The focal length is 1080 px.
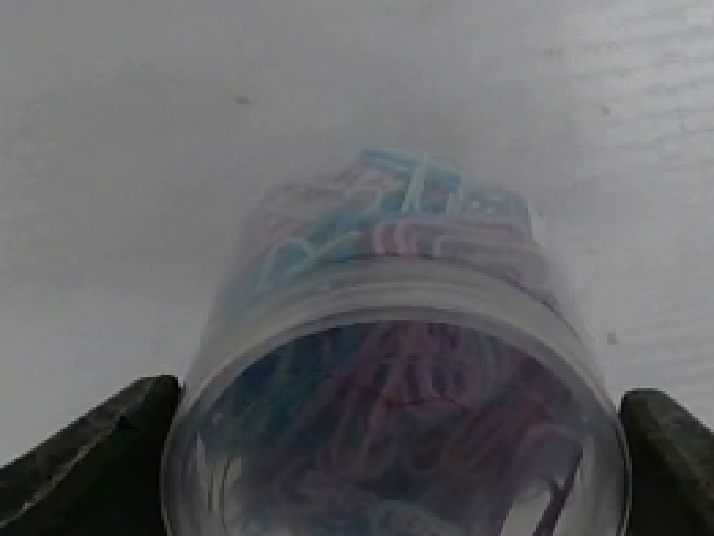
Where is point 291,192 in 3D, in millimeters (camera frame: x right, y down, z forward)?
(-12, -14, 200)

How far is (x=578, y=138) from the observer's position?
200 mm

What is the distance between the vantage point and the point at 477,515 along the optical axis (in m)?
0.14

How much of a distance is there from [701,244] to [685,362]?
0.03m

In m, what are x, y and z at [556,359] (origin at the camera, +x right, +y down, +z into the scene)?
(0.025, 0.011, 0.131)

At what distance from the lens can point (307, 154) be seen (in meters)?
0.20

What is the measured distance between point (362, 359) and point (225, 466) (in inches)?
0.88

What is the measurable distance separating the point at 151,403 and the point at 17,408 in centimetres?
10.6

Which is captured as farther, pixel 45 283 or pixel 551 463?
pixel 45 283

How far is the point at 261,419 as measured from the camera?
13.7 cm

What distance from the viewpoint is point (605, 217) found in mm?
206

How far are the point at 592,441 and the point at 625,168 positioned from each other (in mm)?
81

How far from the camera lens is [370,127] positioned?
0.20 m

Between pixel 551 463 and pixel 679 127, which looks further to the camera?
pixel 679 127

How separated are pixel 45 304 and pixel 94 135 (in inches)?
1.51

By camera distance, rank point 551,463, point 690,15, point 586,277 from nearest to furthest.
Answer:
1. point 551,463
2. point 690,15
3. point 586,277

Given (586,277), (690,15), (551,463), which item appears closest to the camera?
(551,463)

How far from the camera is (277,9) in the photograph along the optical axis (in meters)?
0.19

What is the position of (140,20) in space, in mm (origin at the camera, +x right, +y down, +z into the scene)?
(-38, -44, 195)

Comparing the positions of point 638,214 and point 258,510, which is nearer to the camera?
point 258,510

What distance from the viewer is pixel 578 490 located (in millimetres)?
136

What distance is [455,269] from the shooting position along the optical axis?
0.457ft

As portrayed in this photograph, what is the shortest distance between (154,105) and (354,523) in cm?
9.6
